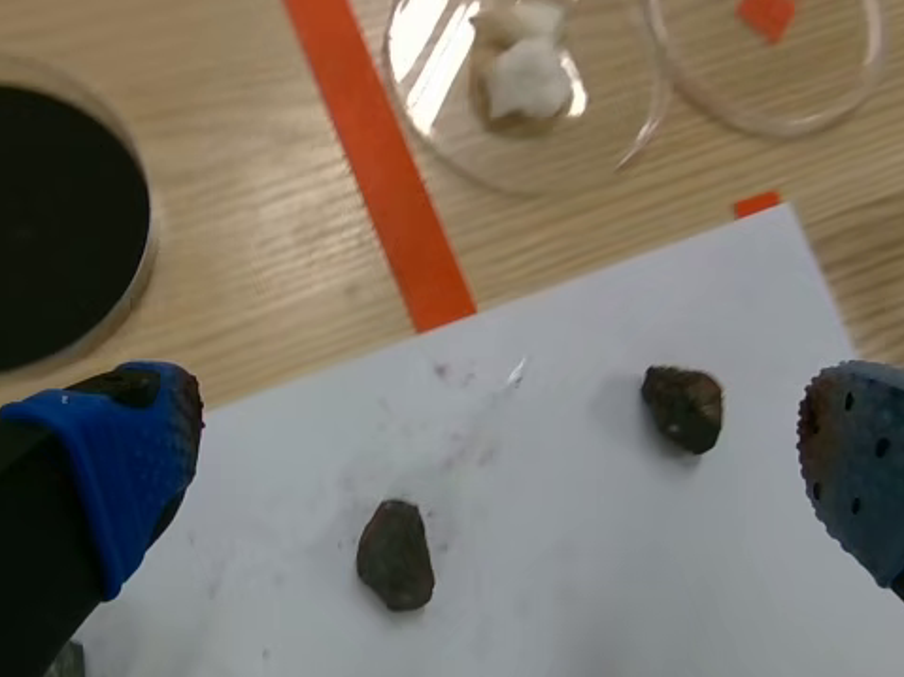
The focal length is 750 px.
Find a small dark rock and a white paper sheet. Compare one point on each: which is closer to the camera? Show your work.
Small dark rock: pixel (391, 549), depth ~ 19.1 cm
White paper sheet: pixel (648, 653), depth ~ 21.6 cm
Compare the depths: 19.1 < 21.6
Answer: small dark rock
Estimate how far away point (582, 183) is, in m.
0.239
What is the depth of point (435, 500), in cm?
21.2
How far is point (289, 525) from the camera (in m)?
0.203
